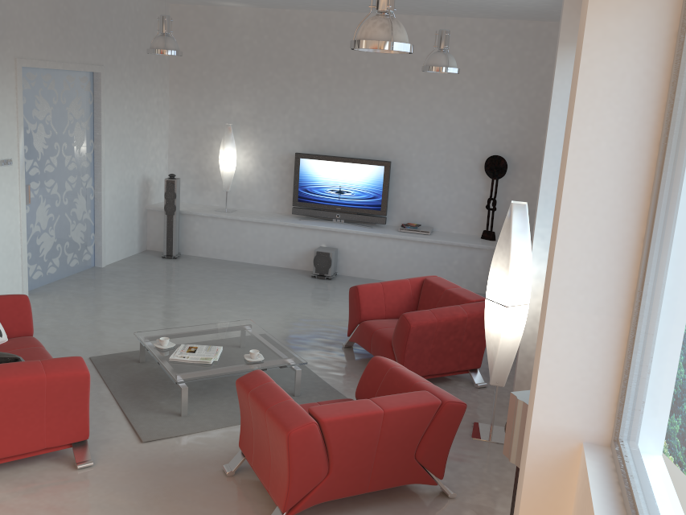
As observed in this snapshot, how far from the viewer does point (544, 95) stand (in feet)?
30.2

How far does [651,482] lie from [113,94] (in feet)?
27.7

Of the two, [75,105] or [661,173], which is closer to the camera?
[661,173]

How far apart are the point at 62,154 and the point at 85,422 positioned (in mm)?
4693

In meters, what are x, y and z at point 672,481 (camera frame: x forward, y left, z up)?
(1.89, -0.87, -0.59)

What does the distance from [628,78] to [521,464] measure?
170cm

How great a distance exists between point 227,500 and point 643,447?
278 cm

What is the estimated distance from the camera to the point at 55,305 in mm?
7691

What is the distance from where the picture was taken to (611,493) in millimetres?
2409

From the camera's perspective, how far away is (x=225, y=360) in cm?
574

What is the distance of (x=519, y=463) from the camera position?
3357 mm

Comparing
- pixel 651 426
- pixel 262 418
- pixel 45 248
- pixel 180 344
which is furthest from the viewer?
pixel 45 248

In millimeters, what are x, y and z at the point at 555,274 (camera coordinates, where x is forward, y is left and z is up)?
(2660, -794, -64)

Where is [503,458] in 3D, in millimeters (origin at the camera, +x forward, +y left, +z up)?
(5072, -1143, -1425)

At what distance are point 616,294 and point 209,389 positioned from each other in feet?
13.0

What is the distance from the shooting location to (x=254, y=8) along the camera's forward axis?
992 centimetres

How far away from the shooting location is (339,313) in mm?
8092

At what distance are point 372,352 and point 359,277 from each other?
3.36m

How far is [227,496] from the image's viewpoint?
4.37 m

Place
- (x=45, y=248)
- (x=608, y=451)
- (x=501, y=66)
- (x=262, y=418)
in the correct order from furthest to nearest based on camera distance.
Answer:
(x=501, y=66) → (x=45, y=248) → (x=262, y=418) → (x=608, y=451)

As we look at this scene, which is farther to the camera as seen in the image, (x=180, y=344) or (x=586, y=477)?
(x=180, y=344)

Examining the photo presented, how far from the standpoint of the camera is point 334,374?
6.35 metres

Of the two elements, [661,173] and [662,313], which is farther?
[661,173]
